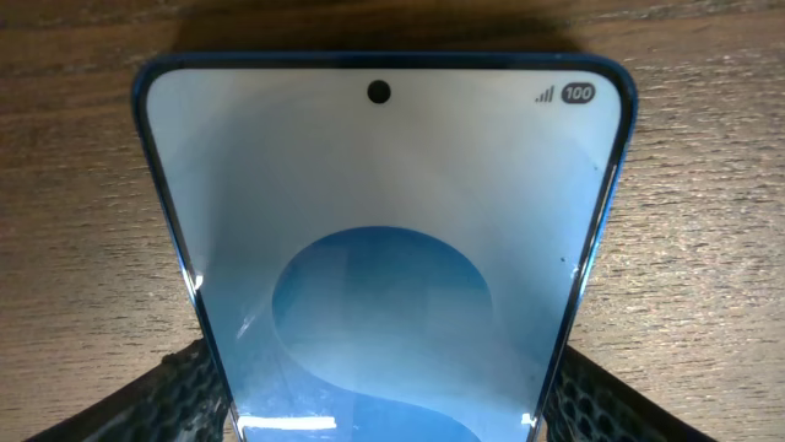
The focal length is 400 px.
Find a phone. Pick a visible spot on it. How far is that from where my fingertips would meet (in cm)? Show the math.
Where the fingertips would meet: pixel (389, 363), depth ≈ 9.5 cm
Phone: pixel (385, 183), depth ≈ 6.1 cm
Forward = object depth - fingertip depth = 6.1 - 9.5 = -3.4 cm
Right of the fingertips ≈ 0.0 cm
Down from the fingertips ≈ -4.0 cm
Straight-line distance = √(forward² + right² + down²) = √((-3.4)² + 0.0² + (-4.0)²) = 5.2 cm
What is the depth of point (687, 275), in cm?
8.4
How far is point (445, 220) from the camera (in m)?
0.064
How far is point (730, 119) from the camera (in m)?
0.068
